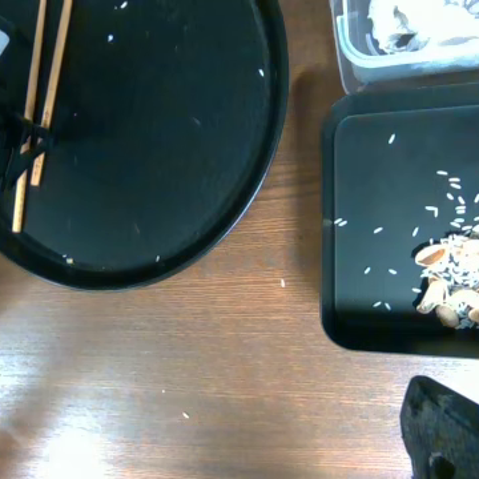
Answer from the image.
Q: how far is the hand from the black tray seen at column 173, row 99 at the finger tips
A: 328mm
